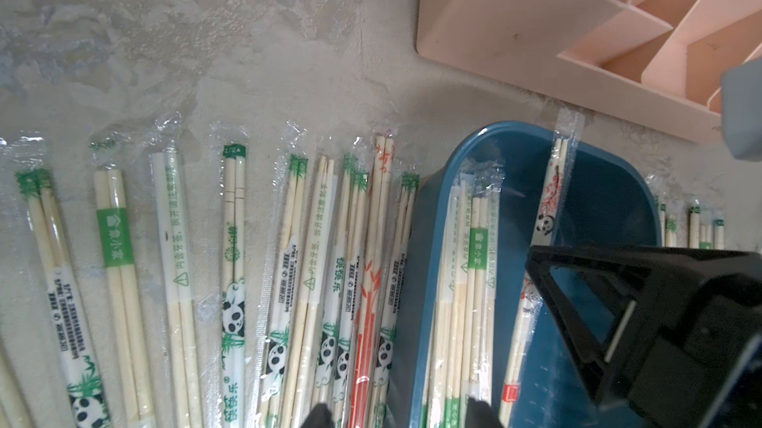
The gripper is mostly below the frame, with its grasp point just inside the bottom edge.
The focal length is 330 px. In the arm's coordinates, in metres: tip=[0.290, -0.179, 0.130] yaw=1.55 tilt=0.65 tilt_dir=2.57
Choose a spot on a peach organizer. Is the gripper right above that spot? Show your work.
Peach organizer: at (619, 33)
Where the gripper would land: (338, 339)
Error right in the image ≈ 0.179 m
Error up in the image ≈ 0.190 m
Image right, in the arm's axes = (cos(yaw), sin(yaw)) = (cos(1.55), sin(1.55)) = (0.021, 1.000)
Image up, in the arm's axes = (-sin(yaw), cos(yaw)) = (-1.000, 0.021)
Move = error right × image right + error up × image up = 0.179 × (0.021, 1.000) + 0.190 × (-1.000, 0.021) = (-0.186, 0.183) m
Target = tip + move = (0.290, -0.179) + (-0.186, 0.183) = (0.104, 0.004) m
Length of the move = √((-0.186)² + 0.183²) = 0.261 m
Lined up (within 0.02 m)? 0.261 ≥ 0.02, so no
